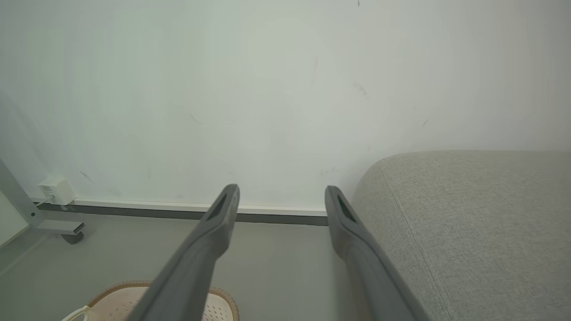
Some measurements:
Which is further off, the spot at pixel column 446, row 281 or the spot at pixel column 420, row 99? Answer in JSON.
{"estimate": "spot at pixel column 420, row 99"}
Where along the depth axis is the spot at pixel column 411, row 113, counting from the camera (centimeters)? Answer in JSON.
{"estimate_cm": 50.8}
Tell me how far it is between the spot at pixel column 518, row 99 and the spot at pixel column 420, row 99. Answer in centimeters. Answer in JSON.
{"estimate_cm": 22.1}
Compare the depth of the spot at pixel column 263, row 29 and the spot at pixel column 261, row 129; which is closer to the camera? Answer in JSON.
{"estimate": "spot at pixel column 263, row 29"}
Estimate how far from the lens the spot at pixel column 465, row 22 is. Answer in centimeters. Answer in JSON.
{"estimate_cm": 40.1}
